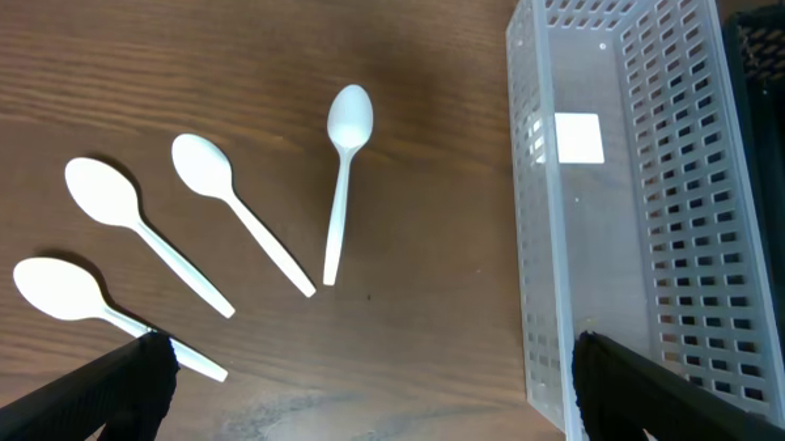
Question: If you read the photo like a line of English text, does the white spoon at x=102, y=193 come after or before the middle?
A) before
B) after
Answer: A

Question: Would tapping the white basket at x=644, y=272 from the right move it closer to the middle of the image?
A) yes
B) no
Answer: A

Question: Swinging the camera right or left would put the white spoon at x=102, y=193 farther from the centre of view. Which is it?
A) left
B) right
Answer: B

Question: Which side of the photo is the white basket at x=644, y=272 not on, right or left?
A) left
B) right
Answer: A

